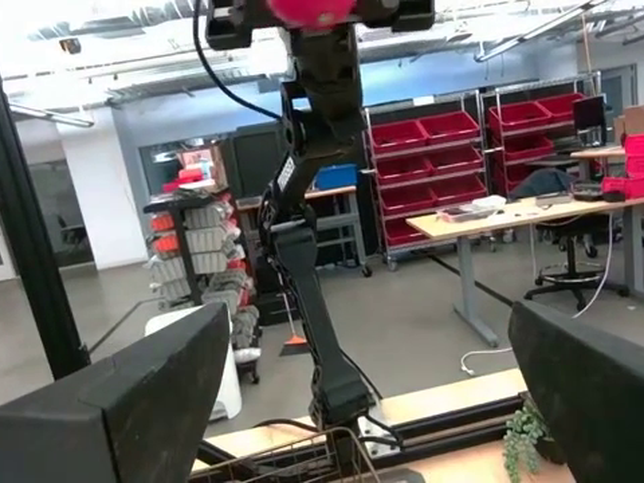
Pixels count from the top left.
Query: which of pixel (156,462) and pixel (637,204) does the camera see from farther away
Result: The farther one is pixel (637,204).
Query: Looking at this photo, what's the depth of pixel (506,227)? Use cm.
Result: The camera is 251 centimetres from pixel (506,227).
Query: Checking: how far is pixel (238,309) from pixel (637,204)? Use cm.
Result: My estimate is 270 centimetres.
Query: Pixel (370,228) is how far from the camera? Use cm.
Result: That's 461 centimetres.
Query: What's the distance from my viewpoint to pixel (258,346)? Use cm.
Result: It's 313 centimetres away.
